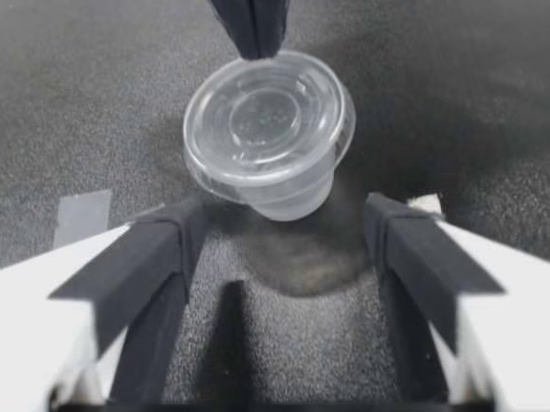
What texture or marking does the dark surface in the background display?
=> Fine, light speckles
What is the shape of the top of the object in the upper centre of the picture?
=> The top of the object is round.
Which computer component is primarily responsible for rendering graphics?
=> The graphics processing unit (GPU)
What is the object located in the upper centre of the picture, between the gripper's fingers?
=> It is a small, clear plastic cup with a lid.
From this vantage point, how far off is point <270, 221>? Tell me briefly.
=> From the lens, point <270, 221> is about 17.4 cm away.
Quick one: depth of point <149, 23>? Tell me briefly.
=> Relative to the camera, point <149, 23> sits at a depth of 22.9 cm.
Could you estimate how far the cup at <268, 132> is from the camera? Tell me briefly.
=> Relative to the camera, the cup at <268, 132> sits at a depth of 14.2 cm.
